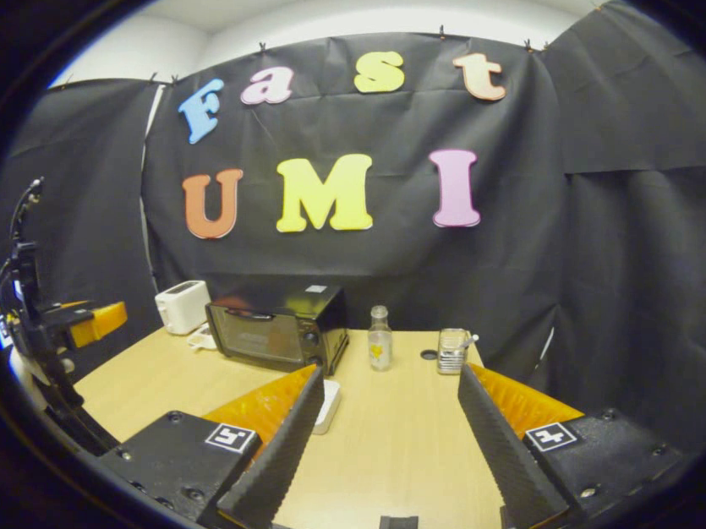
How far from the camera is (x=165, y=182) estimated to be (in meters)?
1.01

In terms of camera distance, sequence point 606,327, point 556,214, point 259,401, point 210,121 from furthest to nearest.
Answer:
point 210,121
point 556,214
point 606,327
point 259,401

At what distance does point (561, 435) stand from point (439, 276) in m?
0.89

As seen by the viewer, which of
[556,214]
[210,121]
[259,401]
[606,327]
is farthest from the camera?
[210,121]

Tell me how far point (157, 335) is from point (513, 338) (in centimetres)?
141.2

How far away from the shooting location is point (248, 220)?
39.46 inches

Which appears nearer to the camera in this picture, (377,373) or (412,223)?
(377,373)

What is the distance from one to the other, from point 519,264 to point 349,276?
622 mm

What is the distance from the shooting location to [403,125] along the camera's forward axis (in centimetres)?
84.0

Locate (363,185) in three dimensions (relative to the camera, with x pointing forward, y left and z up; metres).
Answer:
(0.904, -0.034, 0.310)

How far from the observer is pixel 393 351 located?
2.466ft

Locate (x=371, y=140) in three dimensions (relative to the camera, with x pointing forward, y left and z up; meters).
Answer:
(0.873, -0.055, 0.499)

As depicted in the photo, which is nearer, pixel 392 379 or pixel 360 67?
pixel 392 379

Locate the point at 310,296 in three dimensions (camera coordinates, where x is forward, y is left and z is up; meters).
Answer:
(0.728, 0.116, -0.097)

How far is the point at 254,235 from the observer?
1.01m

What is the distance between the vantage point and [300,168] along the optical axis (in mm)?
933

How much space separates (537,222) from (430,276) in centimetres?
46.1

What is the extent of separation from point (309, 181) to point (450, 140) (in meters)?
0.53

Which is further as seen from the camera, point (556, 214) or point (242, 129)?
point (242, 129)

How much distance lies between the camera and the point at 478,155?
786mm

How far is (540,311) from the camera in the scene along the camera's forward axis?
2.820 ft

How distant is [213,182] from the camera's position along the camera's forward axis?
0.99 metres

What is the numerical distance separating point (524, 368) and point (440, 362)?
64.2cm
